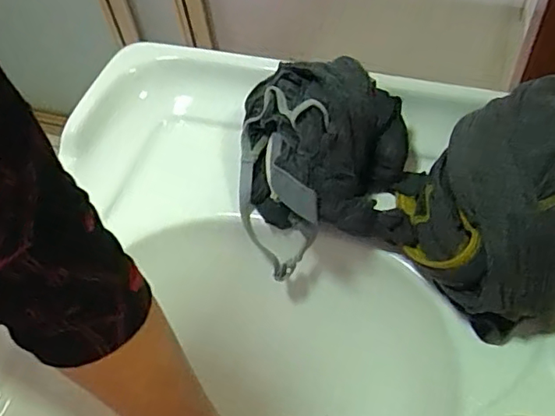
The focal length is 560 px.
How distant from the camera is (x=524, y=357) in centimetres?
37.3

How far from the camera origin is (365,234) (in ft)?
1.40

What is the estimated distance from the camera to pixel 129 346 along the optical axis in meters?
0.31

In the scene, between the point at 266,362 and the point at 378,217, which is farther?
the point at 266,362

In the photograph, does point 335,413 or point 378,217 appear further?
point 335,413

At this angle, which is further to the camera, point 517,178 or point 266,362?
point 266,362

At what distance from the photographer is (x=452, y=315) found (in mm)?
399

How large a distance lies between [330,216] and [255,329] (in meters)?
0.15

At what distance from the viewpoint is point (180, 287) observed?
0.50 m

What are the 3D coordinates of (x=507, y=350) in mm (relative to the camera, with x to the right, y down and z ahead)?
(159, 99, 381)

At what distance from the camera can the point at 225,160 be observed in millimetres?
495

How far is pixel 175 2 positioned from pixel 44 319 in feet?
3.12

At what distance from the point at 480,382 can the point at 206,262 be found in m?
0.24

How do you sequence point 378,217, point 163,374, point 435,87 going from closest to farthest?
point 163,374 → point 378,217 → point 435,87

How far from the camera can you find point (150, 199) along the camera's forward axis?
0.47m

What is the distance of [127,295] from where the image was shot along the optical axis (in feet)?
0.98

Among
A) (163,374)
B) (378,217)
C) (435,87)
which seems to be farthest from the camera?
(435,87)

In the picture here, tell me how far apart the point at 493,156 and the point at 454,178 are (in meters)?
0.03

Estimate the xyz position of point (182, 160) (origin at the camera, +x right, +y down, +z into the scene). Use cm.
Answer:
(-8.4, -4.2, 49.7)

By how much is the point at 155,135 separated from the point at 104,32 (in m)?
0.75

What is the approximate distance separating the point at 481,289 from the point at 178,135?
0.29 metres

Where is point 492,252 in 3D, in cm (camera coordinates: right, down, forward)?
(13.7, 2.9, 35.2)

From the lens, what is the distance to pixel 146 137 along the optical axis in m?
0.51
